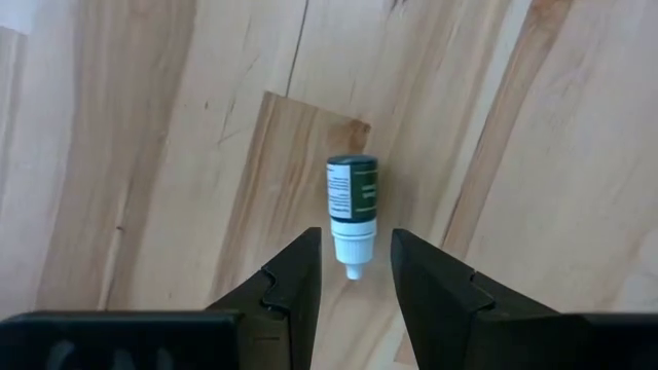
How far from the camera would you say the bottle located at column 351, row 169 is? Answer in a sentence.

Along the camera's viewing axis, the bottle located at column 351, row 169 is 4.4 inches out.

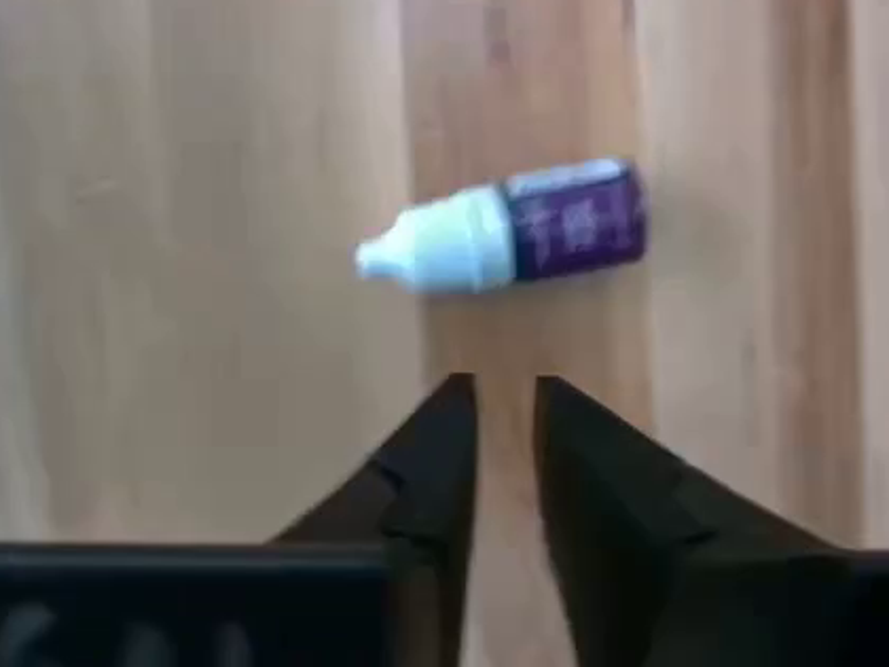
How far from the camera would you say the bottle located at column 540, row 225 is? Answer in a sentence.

Along the camera's viewing axis, the bottle located at column 540, row 225 is 4.8 inches out.

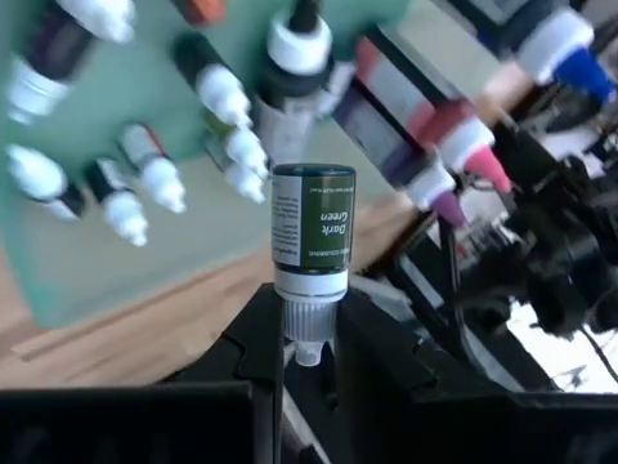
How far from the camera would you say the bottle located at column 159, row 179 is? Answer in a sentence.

Along the camera's viewing axis, the bottle located at column 159, row 179 is 8.0 inches out.

